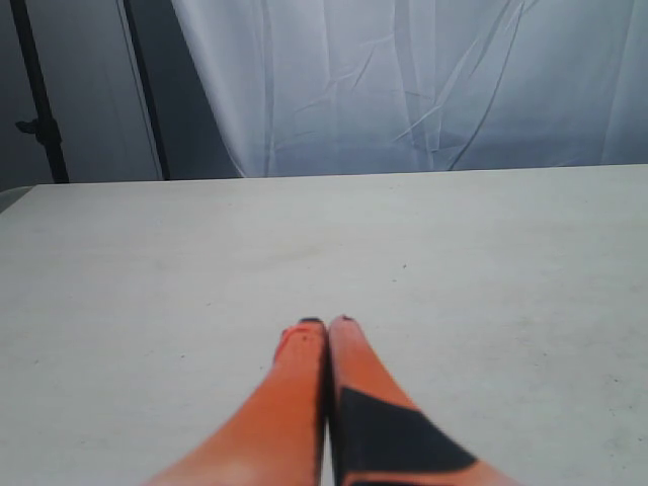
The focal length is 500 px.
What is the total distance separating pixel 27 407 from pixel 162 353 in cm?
9.4

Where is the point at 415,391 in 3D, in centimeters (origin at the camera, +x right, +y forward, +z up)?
(6.5, 35.0, -11.9)

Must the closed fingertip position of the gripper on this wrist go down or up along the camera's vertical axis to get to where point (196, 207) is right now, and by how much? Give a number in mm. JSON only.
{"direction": "up", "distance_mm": 49}

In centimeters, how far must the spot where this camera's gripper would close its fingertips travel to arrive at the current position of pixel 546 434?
26.1

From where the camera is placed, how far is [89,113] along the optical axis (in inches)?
39.83

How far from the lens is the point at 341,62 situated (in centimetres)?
70.8

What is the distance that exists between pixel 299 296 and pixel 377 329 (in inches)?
3.21

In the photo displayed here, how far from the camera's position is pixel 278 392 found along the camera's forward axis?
0.271 ft

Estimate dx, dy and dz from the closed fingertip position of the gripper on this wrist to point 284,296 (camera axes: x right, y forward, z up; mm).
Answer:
(-37, 332, -37)

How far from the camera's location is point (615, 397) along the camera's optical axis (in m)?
0.339

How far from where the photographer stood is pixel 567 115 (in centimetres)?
73.8

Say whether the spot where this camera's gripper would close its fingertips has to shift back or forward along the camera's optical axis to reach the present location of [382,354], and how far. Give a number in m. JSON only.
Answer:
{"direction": "forward", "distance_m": 0.262}

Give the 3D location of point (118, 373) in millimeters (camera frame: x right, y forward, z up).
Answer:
(-152, 376, -114)

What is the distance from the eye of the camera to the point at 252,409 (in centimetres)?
7.8

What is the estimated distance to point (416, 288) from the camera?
45.5cm

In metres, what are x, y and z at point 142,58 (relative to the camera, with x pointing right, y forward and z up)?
(-0.352, 0.979, 0.317)

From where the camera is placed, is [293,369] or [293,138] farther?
[293,138]

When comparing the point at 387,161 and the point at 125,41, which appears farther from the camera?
the point at 125,41

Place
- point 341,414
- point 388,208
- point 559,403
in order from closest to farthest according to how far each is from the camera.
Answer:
point 341,414 < point 559,403 < point 388,208

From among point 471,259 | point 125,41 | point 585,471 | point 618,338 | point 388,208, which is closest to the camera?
point 585,471

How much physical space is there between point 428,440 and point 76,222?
0.607 meters

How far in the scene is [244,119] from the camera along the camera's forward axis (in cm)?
73.3

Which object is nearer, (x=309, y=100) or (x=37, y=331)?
(x=37, y=331)

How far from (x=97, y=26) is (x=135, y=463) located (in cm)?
85.9

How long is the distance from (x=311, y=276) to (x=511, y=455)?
23.0cm

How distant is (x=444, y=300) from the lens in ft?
1.434

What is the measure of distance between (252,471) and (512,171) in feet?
2.217
